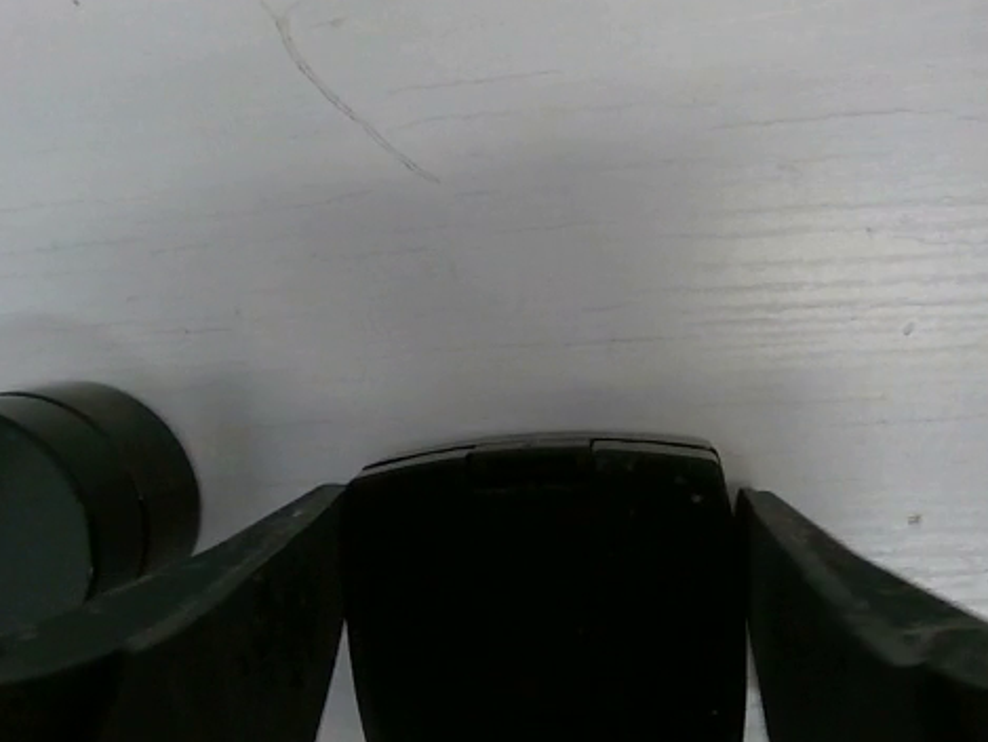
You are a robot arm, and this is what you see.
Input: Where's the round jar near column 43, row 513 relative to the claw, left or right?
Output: Hmm, left.
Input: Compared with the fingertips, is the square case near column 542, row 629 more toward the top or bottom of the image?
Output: The square case near column 542, row 629 is nearer the bottom of the image than the fingertips.
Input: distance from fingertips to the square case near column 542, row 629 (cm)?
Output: Approximately 2.4 cm.
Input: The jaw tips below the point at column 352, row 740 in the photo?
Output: No.
